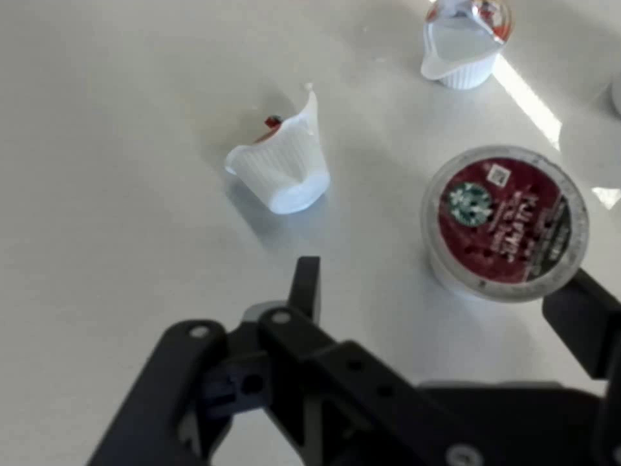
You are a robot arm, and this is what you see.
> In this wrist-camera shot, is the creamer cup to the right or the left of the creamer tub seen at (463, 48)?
Left.
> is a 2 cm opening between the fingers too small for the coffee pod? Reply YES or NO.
YES.
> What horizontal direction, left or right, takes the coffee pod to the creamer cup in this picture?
Left.
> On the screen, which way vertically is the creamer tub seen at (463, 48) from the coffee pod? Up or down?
Up.
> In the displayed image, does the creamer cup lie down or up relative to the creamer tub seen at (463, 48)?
Down.
